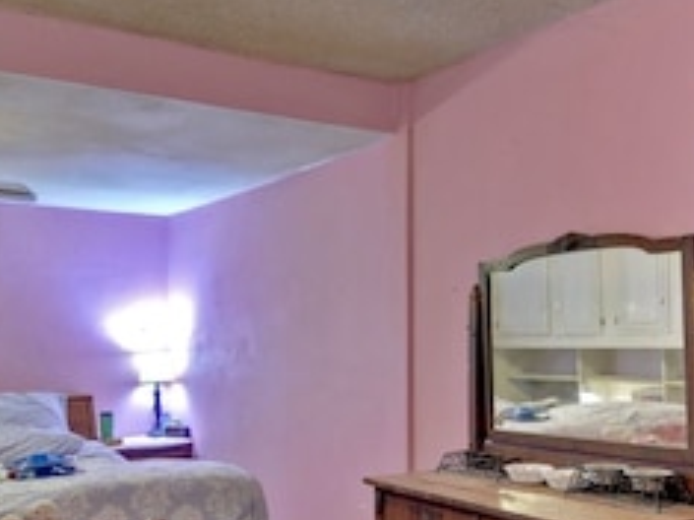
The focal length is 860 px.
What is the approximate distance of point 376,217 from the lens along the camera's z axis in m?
3.72

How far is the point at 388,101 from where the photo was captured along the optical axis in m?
3.55

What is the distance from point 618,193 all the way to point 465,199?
2.25 ft

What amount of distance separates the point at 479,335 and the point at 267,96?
1.17m

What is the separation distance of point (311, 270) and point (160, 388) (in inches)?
69.4

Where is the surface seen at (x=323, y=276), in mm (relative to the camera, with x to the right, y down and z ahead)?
(-117, 86, 4047)

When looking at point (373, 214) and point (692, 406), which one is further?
point (373, 214)

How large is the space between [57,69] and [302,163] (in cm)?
151

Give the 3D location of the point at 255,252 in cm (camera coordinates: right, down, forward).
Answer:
(-50, -3, 458)

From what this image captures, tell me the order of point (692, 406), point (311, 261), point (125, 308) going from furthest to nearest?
1. point (125, 308)
2. point (311, 261)
3. point (692, 406)

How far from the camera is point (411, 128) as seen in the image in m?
3.54

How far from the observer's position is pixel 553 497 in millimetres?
2399

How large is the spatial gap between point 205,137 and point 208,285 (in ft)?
5.36

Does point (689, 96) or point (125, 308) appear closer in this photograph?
point (689, 96)

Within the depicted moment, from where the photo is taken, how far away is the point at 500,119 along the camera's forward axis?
311cm

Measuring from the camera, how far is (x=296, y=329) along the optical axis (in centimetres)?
423

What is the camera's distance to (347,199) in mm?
3920

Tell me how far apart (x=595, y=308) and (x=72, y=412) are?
335 cm

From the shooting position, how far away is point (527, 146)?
2994 millimetres

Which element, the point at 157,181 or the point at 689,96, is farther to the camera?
the point at 157,181

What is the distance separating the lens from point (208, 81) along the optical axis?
121 inches

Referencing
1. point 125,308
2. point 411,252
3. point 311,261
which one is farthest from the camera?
point 125,308

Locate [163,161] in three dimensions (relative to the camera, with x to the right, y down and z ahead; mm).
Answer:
(-843, -442, 3942)
